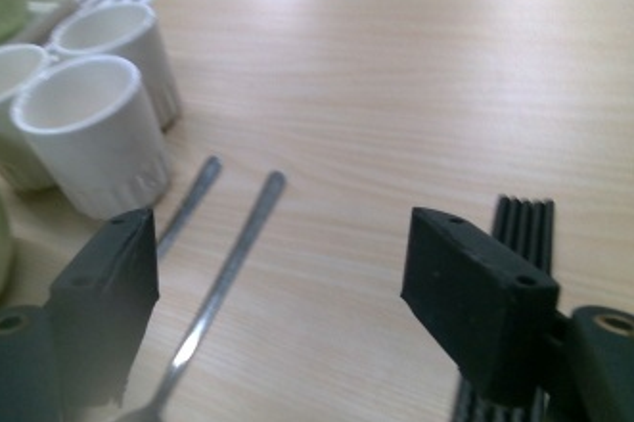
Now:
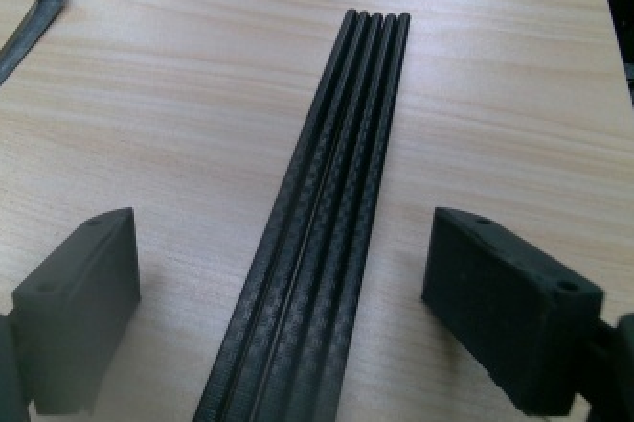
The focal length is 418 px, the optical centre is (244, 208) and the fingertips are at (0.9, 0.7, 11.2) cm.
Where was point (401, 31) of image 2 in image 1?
[547, 214]
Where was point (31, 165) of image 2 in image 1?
[282, 311]
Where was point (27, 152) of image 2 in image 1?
[278, 301]
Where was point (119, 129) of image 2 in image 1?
[339, 287]
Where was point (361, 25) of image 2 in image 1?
[513, 209]
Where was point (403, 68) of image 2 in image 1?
[553, 246]
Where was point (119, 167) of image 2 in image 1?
[344, 317]
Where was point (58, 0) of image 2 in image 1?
[279, 183]
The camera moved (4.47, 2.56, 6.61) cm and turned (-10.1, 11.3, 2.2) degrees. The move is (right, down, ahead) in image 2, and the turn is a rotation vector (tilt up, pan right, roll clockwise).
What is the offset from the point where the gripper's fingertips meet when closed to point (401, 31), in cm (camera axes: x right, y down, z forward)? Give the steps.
In image 1: (547, 214)
Lens distortion: small
With the camera's turn undone = (547, 214) rotated by (10.1, -11.3, -2.2) degrees = (438, 134)
Disparity in y = 134 - 31 = 103 px
Pixels from centre = 134 - 208 = -74 px
Depth = (focal length * move down - pixels from centre * move ahead) / disparity = (418 * 2.56 - (-74) * 6.61) / 103 = (1070.08 - (-489.14)) / 103 = 1559.22 / 103 = 15.1 cm
Right of the camera = (x - centre x) * depth / focal length = (401 - 244) * 15.1 / 418 = 5.7 cm
Down from the camera = (y - centre y) * depth / focal length = (31 - 208) * 15.1 / 418 = -6.4 cm
Offset = (right, down, depth) - fingertips = (5.7, -6.4, 15.1) - (0.9, 0.7, 11.2) = (4.8, -7.1, 3.9) cm
Would the fingertips close on that exact spot? no
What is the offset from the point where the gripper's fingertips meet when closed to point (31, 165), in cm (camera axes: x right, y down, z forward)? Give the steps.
In image 1: (282, 311)
Lens distortion: small
With the camera's turn undone = (282, 311) rotated by (10.1, -11.3, -2.2) degrees = (202, 235)
Disparity in x = 202 - 31 = 171 px
Pixels from centre = 202 - 244 = -42 px
Depth = (focal length * move right - pixels from centre * move ahead) / disparity = (418 * 4.47 - (-42) * 6.61) / 171 = (1868.46 - (-277.62)) / 171 = 2146.08 / 171 = 12.6 cm
Right of the camera = (x - centre x) * depth / focal length = (31 - 244) * 12.6 / 418 = -6.4 cm
Down from the camera = (y - centre y) * depth / focal length = (165 - 208) * 12.6 / 418 = -1.3 cm
Offset = (right, down, depth) - fingertips = (-6.4, -1.3, 12.6) - (0.9, 0.7, 11.2) = (-7.3, -2.0, 1.4) cm
Would the fingertips close on that exact spot? no
